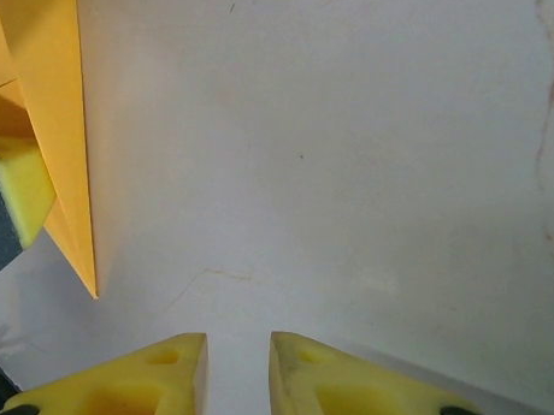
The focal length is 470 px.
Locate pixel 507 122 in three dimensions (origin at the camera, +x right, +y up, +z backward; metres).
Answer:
(0.038, 0.014, -0.081)

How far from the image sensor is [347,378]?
0.243 feet

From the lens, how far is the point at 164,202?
15.4 centimetres

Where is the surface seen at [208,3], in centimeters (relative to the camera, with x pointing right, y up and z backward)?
(-1.8, 5.3, -11.9)

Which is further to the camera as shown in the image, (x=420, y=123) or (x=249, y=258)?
(x=249, y=258)

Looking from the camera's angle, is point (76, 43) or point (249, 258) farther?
point (76, 43)

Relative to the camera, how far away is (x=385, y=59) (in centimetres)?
9.2

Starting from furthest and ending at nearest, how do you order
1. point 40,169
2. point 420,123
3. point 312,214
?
1. point 40,169
2. point 312,214
3. point 420,123

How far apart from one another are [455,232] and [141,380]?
61mm

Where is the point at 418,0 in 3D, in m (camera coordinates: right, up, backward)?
(0.025, 0.037, -0.085)

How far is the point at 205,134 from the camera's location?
0.132 m

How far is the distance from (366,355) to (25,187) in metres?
0.120

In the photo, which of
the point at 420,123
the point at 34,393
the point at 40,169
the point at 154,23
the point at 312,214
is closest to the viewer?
the point at 34,393

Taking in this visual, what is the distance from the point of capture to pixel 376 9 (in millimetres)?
91

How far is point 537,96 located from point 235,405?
0.406 ft

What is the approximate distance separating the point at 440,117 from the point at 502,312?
0.037m

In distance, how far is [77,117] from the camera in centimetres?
17.2

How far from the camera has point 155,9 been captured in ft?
0.438

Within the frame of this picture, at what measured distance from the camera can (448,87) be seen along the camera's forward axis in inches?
3.38

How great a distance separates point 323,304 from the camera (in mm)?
118

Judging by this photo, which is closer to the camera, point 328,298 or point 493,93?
point 493,93

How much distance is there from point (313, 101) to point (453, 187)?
35mm

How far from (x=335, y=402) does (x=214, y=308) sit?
7.9 cm
